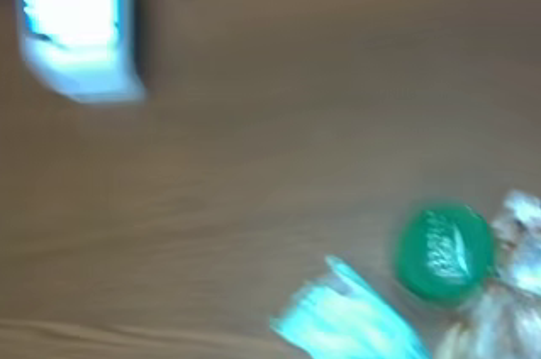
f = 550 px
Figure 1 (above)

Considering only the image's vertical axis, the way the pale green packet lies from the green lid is down.
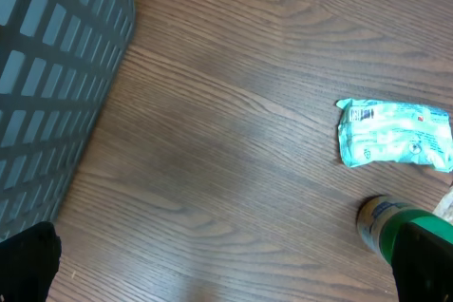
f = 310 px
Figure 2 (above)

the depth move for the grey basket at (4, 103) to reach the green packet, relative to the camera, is farther
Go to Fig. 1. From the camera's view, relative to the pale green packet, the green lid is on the right.
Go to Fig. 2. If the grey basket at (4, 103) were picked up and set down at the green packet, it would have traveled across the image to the right.
